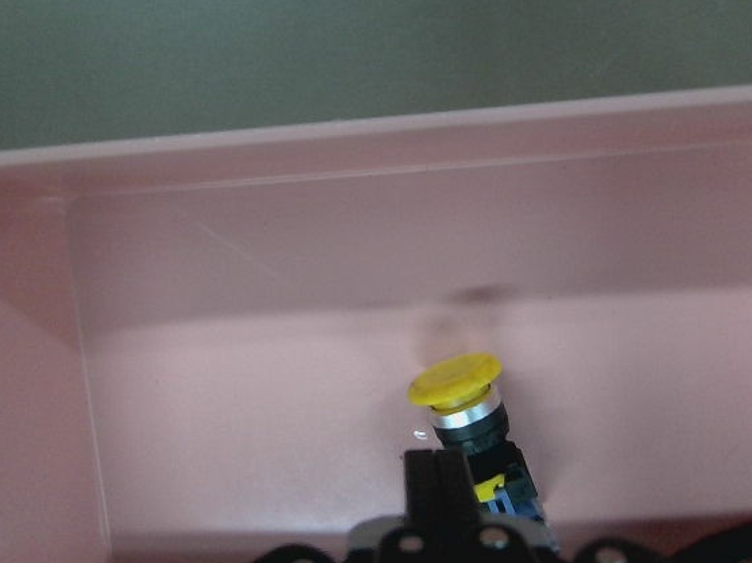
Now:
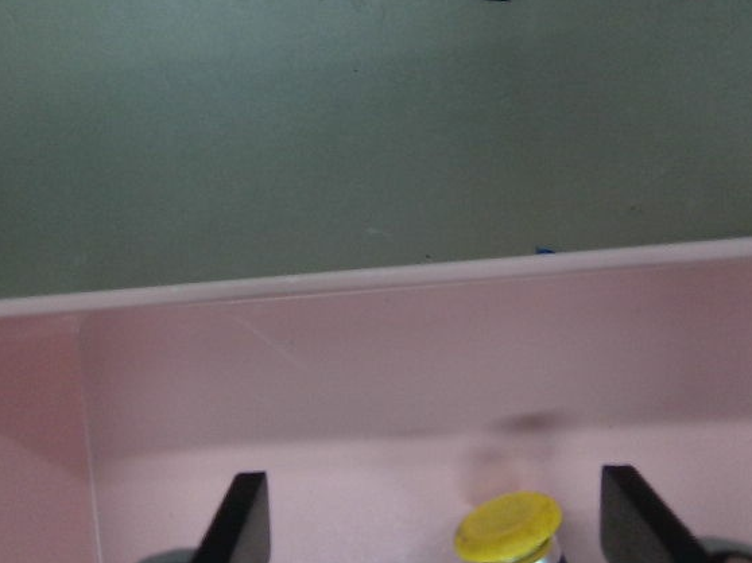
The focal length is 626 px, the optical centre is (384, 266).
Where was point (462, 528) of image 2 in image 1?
[415, 382]
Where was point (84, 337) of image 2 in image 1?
[71, 218]
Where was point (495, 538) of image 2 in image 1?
[443, 386]
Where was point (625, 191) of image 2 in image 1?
[570, 85]
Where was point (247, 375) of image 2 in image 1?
[224, 252]
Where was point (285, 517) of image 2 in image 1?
[259, 381]
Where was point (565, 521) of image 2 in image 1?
[505, 377]
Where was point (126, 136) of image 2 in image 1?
[104, 28]
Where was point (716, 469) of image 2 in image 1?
[639, 334]
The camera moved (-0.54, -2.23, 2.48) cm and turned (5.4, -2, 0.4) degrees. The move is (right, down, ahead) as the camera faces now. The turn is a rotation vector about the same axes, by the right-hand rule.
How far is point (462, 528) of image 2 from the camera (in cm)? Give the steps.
Match in image 1: (415, 382)
Lens distortion: small
Corrected for the turn = (415, 382) rotated by (-5.4, 2, -0.4) degrees = (439, 444)
Parallax in y = 444 - 528 = -84 px
Pixels from centre = 444 - 266 = 178 px
Depth = (focal length · move down - pixels from centre · move ahead) / parallax = (626 · (-2.23) - 178 · 2.48) / (-84) = (-1395.98 - 441.44) / (-84) = -1837.42 / (-84) = 21.9 cm
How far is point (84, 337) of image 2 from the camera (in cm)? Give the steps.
Match in image 1: (71, 218)
Lens distortion: small
Corrected for the turn = (71, 218) rotated by (-5.4, 2, -0.4) degrees = (99, 279)
Parallax in y = 279 - 337 = -58 px
Pixels from centre = 279 - 266 = 13 px
Depth = (focal length · move down - pixels from centre · move ahead) / parallax = (626 · (-2.23) - 13 · 2.48) / (-58) = (-1395.98 - 32.24) / (-58) = -1428.22 / (-58) = 24.6 cm
